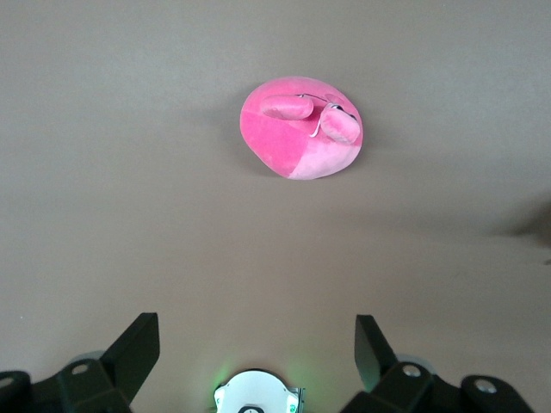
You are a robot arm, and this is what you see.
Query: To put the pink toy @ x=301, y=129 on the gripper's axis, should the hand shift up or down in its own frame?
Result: The gripper should go up.
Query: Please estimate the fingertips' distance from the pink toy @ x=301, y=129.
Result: 31.7 centimetres from the fingertips.
